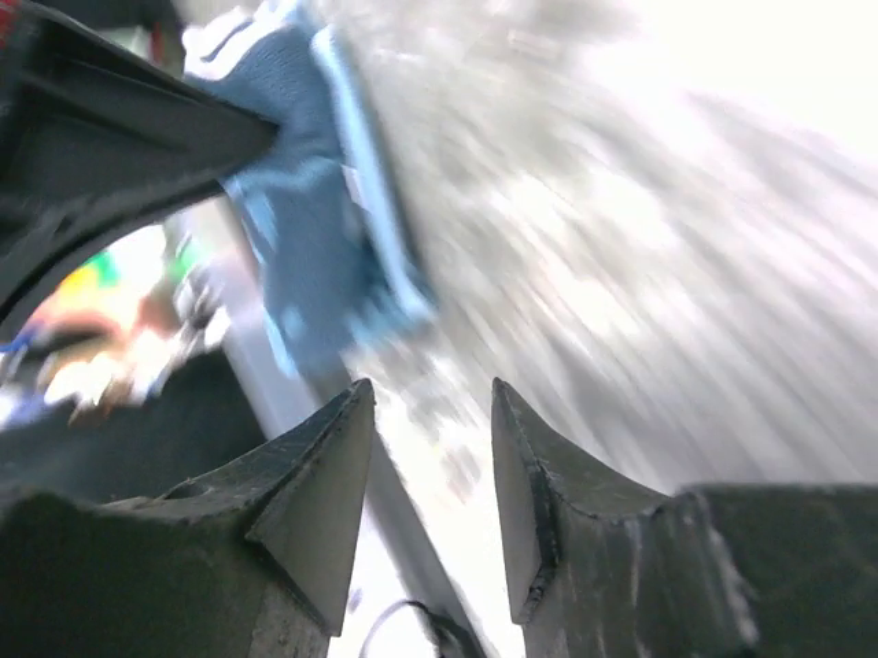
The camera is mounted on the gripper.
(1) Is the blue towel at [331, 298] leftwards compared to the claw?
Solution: yes
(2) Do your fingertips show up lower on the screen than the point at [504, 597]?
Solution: no
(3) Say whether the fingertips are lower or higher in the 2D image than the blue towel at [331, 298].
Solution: lower
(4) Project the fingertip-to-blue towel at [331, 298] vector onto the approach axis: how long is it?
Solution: 2.0 in
